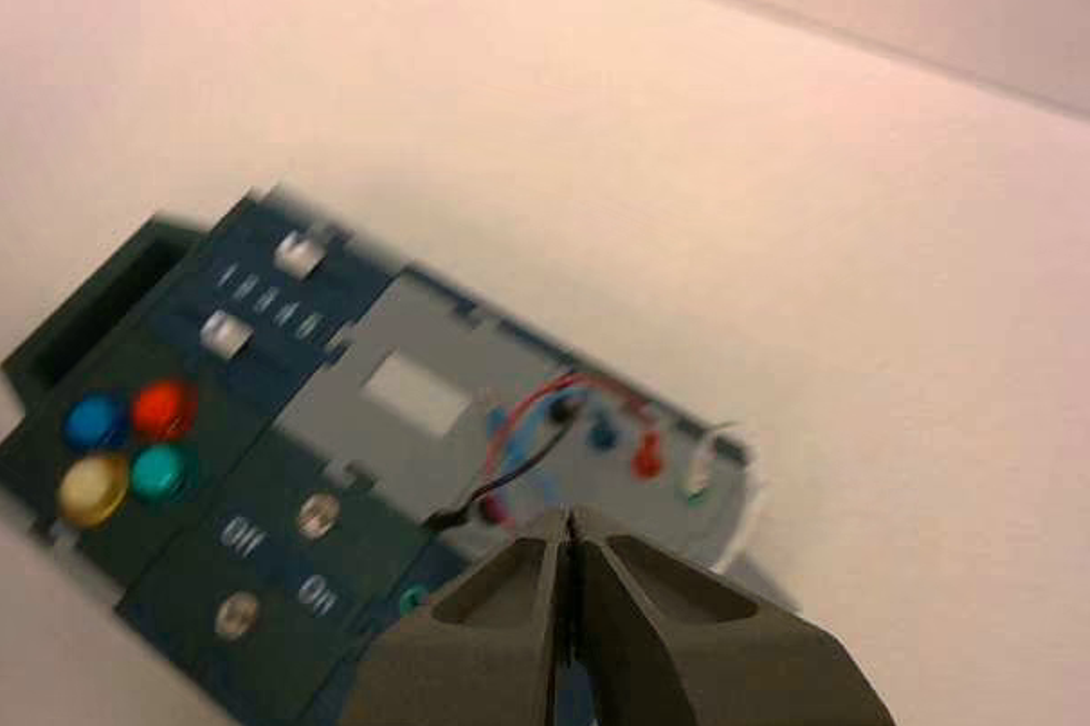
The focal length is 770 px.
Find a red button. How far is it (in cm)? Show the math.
Location: (164, 408)
Endpoints: (130, 410), (195, 410)
Size in the image = 195 - 130 = 65 px
Actual size ~ 2.9 cm
Depth = focal length * actual size / size in the image = 770 * 2.9 / 65 = 34.4 cm
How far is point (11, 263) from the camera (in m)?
0.532
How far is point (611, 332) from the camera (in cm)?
47.4
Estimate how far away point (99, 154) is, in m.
0.572
